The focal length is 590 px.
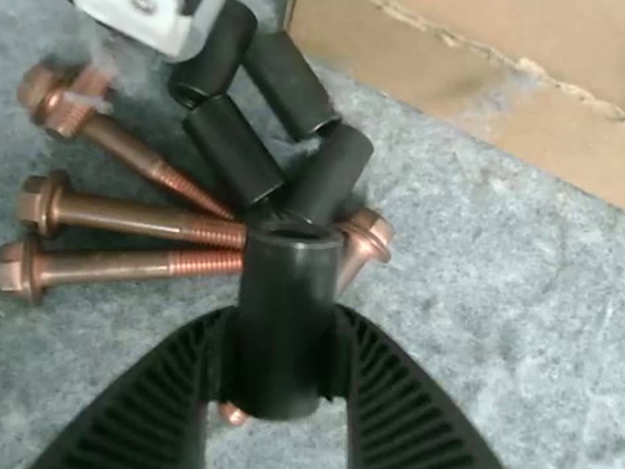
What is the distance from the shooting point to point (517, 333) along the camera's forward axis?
0.646ft

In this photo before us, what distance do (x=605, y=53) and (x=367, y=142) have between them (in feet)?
0.35

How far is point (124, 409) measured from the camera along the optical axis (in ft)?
0.31

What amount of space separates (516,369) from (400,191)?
6.9cm

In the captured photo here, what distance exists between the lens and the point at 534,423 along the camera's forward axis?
192 millimetres

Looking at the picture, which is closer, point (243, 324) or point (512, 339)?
point (243, 324)

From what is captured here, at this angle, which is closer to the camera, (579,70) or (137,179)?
(137,179)

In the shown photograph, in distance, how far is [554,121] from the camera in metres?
0.17

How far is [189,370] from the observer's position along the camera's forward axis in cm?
10.6

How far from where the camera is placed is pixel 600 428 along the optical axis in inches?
7.70

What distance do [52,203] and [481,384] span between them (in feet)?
0.46

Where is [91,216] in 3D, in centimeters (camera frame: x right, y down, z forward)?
(-6.3, -0.5, 17.1)

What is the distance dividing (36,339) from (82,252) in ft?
0.09

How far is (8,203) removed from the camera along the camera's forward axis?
0.18 metres

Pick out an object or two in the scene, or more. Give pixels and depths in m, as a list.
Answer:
- black sleeve [286,283]: 0.114 m
- loose bolts [125,216]: 0.173 m

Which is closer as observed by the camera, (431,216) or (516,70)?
(516,70)

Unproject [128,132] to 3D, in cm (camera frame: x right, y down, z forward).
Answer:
(-5.6, -3.1, 18.1)

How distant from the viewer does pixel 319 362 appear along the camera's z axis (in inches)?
4.74
